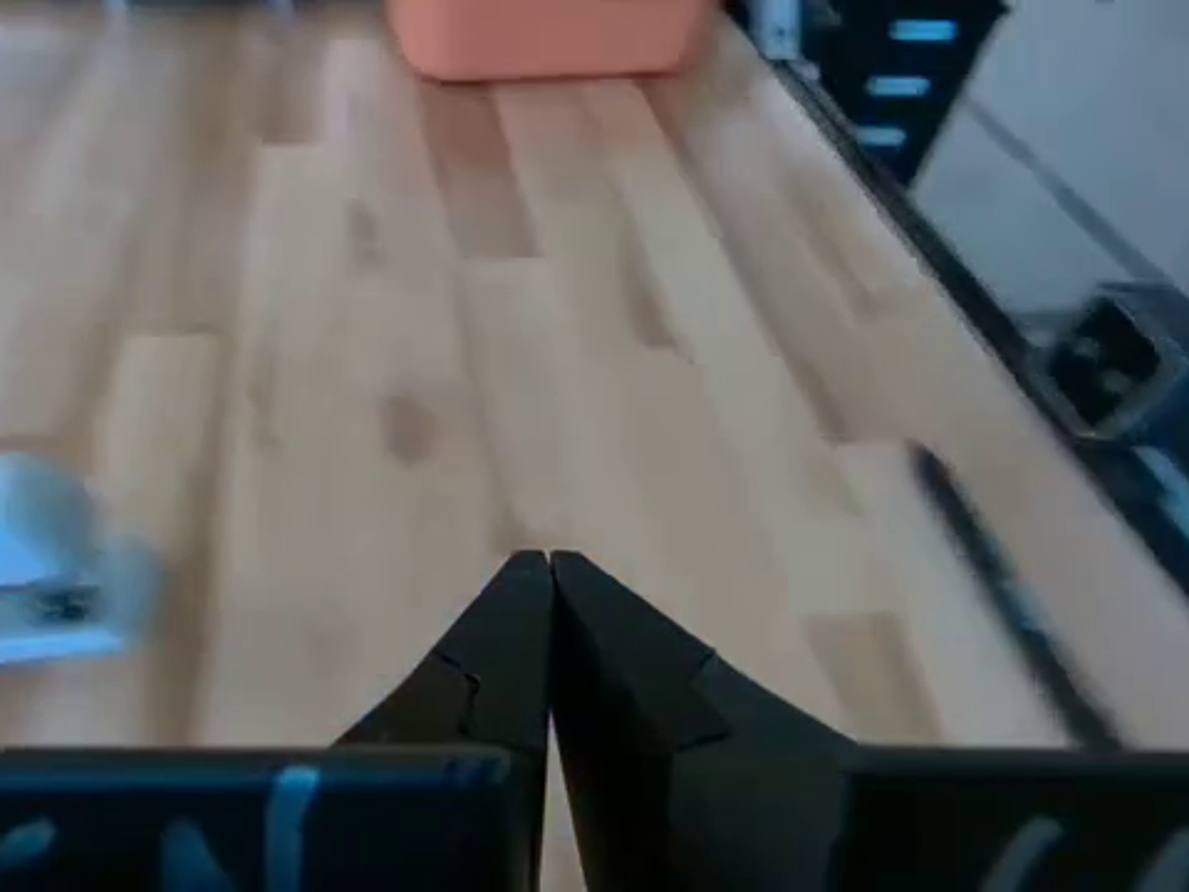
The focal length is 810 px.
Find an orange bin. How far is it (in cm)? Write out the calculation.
Pixel: (466, 38)
Opposite edges: (397, 40), (694, 40)
Size in the image = 694 - 397 = 297 px
Actual size: about 17.4 cm
Distance from the camera = focal length * actual size / size in the image = 810 * 17.4 / 297 = 47.5 cm
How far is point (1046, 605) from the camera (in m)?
0.259
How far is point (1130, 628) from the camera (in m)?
0.255
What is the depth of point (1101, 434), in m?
0.287
